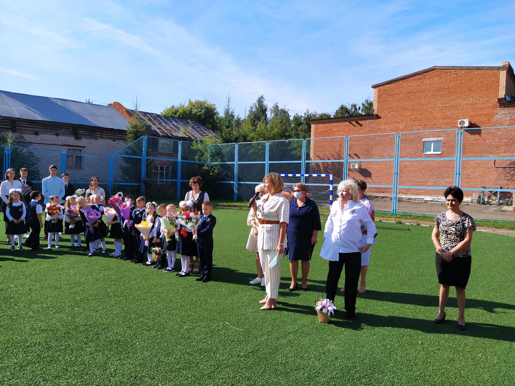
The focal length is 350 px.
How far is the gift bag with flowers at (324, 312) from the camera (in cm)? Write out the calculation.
Edges: (325, 298), (325, 323)
True size: about 28.8 cm
Apparent size = 323 - 298 = 25 px
Depth = focal length * true size / apparent size = 350 * 28.8 / 25 = 403.2 cm
